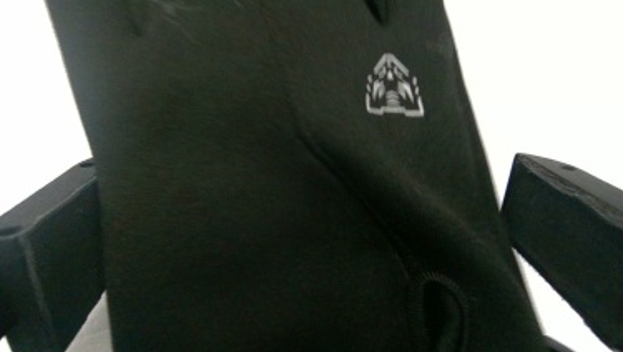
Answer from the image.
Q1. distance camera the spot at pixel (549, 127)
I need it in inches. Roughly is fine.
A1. 5 inches

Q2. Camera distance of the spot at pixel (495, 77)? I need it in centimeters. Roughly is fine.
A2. 13 centimeters

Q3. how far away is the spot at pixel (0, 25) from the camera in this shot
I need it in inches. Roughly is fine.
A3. 4 inches

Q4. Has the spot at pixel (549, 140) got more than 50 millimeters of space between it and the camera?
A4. yes

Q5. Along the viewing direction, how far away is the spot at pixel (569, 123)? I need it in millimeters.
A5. 123 millimeters

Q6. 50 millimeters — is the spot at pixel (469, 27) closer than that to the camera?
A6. no

